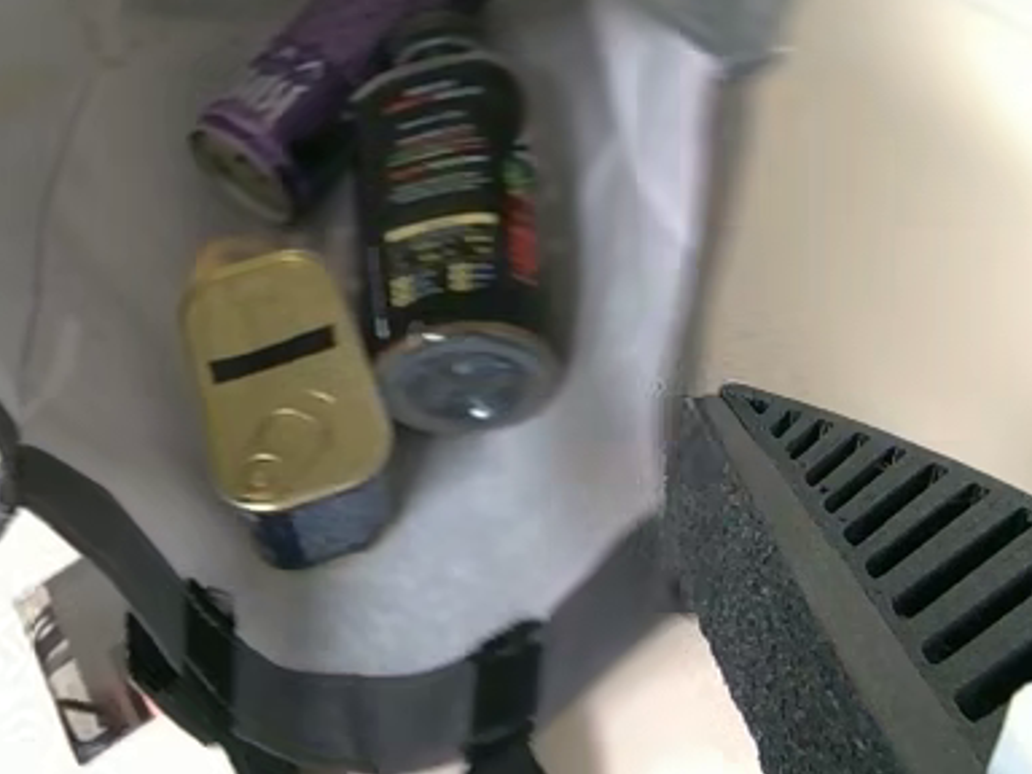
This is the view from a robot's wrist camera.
Prompt: How much is the width of the tin at column 299, row 428? (Unit: inches) Roughly is fine.
Response: Approximately 2 in.

Prompt: How much distance separates the camera from the tin at column 299, row 428? (Unit: inches) Roughly is fine.
Response: Approximately 13 in.

Prompt: I'd like the real length of the tin at column 299, row 428, please. (Unit: inches) Roughly is fine.
Response: Approximately 4 in.

Prompt: camera to the black strip at column 310, row 342 distance pls
(Unit: inches) Roughly is fine.
Response: Approximately 14 in.

